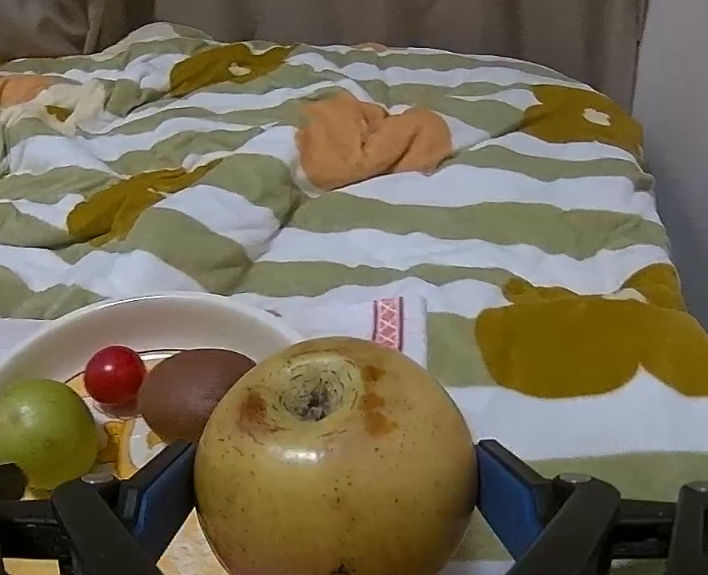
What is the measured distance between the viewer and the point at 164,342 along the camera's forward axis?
30.2 cm

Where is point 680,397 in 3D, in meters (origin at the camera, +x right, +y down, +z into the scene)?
(0.238, 0.078, 0.377)

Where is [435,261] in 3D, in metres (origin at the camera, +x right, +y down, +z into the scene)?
(0.090, -0.029, 0.645)

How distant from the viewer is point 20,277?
66.2cm

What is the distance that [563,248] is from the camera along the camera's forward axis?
651mm

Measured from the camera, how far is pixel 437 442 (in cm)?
11.5

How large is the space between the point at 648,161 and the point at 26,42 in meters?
1.429

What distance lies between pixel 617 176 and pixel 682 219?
0.900 ft

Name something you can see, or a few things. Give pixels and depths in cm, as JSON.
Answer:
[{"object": "plate", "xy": [165, 318], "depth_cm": 30.1}, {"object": "green fruit", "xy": [45, 430], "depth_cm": 22.3}, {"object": "large yellow apple", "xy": [335, 469], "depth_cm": 10.7}]

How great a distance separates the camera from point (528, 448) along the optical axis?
15.46 inches

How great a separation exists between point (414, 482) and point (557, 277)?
0.554 m

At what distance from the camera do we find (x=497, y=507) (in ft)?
0.367

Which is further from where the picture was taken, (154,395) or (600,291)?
(600,291)

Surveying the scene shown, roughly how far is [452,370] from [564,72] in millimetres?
1066

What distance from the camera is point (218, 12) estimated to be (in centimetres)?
126.0

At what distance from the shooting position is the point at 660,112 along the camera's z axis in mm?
977

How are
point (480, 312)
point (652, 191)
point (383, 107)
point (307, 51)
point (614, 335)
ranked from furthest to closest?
point (307, 51), point (383, 107), point (652, 191), point (480, 312), point (614, 335)

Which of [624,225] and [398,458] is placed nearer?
[398,458]
